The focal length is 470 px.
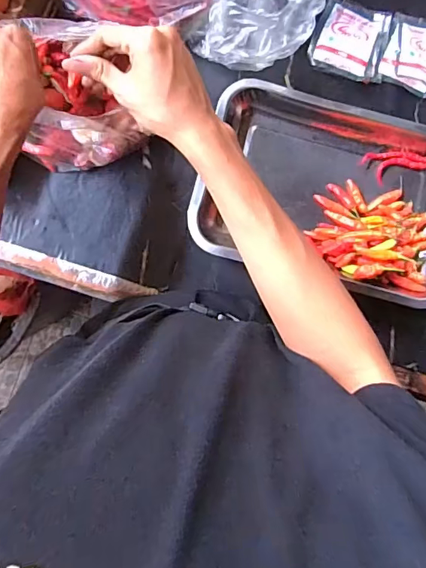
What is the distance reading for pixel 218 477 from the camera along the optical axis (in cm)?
24.6

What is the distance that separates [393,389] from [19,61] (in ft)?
1.30

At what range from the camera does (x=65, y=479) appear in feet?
0.74

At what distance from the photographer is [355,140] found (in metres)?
0.54

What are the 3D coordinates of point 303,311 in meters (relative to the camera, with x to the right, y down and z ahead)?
(0.072, 0.015, 0.379)

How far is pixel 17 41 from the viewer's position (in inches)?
14.98

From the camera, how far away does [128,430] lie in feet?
0.85

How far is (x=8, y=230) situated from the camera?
0.54 m

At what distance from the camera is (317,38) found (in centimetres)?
52.0

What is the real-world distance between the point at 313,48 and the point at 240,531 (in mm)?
503

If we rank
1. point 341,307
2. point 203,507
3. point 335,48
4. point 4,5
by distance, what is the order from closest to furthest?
point 203,507, point 341,307, point 4,5, point 335,48

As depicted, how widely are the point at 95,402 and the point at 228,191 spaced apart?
0.18 m

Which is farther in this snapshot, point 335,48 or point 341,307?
point 335,48

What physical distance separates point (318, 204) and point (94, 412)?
367mm

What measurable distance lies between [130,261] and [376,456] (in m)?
0.35

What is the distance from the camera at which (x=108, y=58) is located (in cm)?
36.6

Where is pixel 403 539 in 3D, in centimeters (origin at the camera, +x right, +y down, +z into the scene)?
(8.5, 10.6, 23.1)

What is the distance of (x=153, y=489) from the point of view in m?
0.23

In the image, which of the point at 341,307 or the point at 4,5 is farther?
the point at 4,5

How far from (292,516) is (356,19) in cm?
53.4

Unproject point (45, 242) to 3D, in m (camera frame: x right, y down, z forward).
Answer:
(-0.187, -0.057, 0.542)

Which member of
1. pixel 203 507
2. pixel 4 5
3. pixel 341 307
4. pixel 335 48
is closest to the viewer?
pixel 203 507
